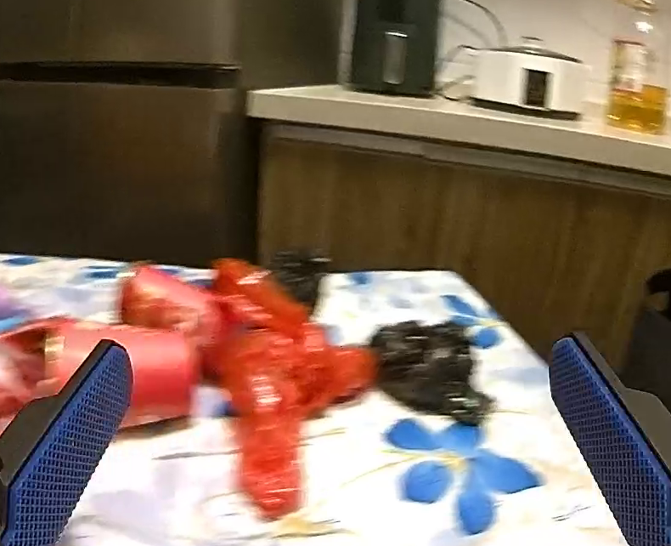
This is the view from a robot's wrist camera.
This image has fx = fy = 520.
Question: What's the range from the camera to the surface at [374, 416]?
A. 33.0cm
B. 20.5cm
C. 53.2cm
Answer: A

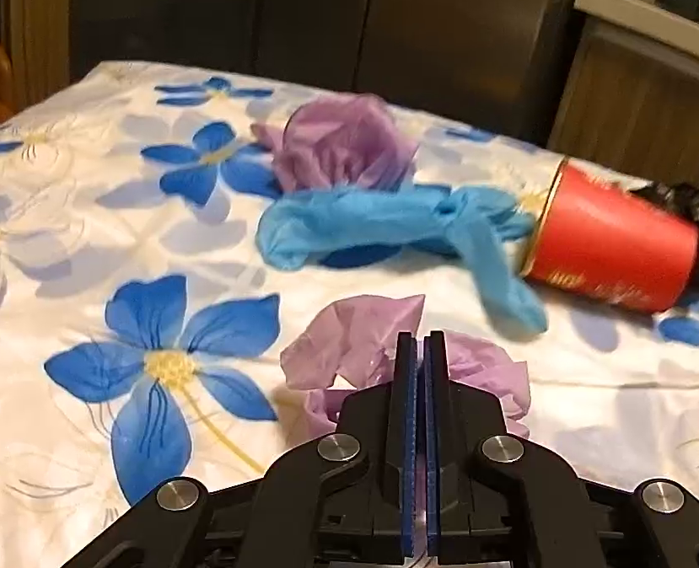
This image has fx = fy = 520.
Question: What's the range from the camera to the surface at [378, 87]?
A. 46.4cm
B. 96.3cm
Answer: B

